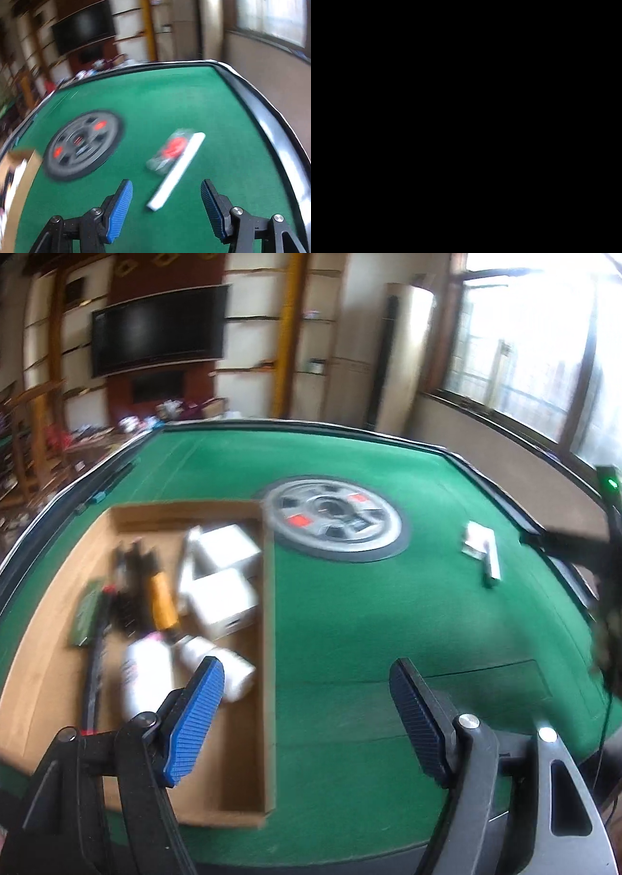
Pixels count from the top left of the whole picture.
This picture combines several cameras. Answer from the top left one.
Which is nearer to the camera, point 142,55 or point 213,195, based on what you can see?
point 213,195

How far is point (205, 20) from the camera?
1425mm

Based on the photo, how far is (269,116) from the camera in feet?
0.843

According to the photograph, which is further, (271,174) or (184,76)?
(184,76)

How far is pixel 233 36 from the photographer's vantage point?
1.404 meters

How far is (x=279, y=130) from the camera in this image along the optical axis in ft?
0.722

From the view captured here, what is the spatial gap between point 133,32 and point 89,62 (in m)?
0.934

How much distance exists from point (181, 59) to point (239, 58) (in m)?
0.930

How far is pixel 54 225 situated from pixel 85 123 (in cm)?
33.1

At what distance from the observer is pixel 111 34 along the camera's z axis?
6.246ft

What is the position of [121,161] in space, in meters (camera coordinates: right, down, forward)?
(-0.059, 0.058, 0.241)

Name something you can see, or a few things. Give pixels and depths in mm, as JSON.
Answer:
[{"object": "long white stick", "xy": [177, 171], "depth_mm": 194}, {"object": "red disc", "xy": [170, 149], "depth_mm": 228}]

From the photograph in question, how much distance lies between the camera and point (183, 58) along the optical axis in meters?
2.077

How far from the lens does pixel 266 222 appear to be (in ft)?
0.171

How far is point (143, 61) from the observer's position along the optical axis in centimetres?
221.7

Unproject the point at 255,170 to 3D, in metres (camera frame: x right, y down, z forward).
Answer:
(0.153, 0.063, 0.180)

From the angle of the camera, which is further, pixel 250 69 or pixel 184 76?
pixel 250 69

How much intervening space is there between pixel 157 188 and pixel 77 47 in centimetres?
269.2
